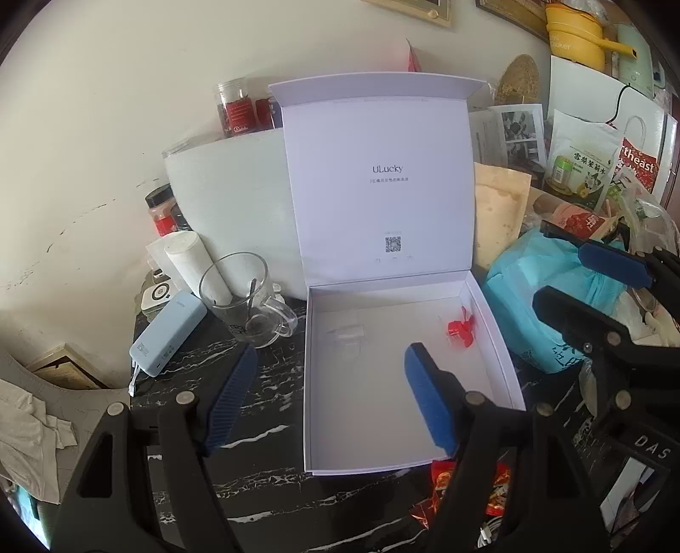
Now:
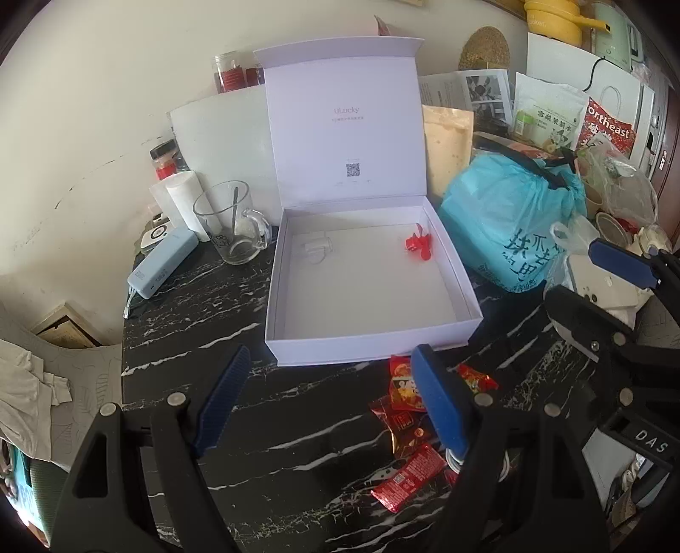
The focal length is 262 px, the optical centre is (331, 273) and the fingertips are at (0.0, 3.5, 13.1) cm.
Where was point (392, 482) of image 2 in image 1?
out of view
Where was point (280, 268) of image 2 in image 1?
[310, 366]
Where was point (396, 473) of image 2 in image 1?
out of view
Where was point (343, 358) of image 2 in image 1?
[382, 467]
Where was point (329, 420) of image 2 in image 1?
[369, 527]
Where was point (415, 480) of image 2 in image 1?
out of view
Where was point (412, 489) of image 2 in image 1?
out of view
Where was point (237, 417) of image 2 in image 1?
[272, 520]
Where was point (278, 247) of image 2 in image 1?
[307, 341]
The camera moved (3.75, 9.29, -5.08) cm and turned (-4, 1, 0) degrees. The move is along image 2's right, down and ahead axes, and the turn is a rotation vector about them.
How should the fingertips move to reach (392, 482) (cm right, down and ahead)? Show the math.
Same point in image 1: out of view, so can't triangulate
Depth by eye ≈ 18.2 cm
Right of the camera ≈ 5.7 cm
Down from the camera ≈ 19.6 cm
From the fingertips = (right, down, depth) - fingertips = (5.7, 19.6, 18.2) - (0.0, 3.5, 13.1) = (5.7, 16.1, 5.1) cm
Would closing now pinch that exact spot? no
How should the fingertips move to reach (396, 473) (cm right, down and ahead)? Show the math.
Same point in image 1: out of view, so can't triangulate
Depth by eye ≈ 18.9 cm
Right of the camera ≈ 6.2 cm
Down from the camera ≈ 19.0 cm
From the fingertips = (right, down, depth) - fingertips = (6.2, 19.0, 18.9) - (0.0, 3.5, 13.1) = (6.2, 15.5, 5.8) cm
Would closing now pinch that exact spot? no
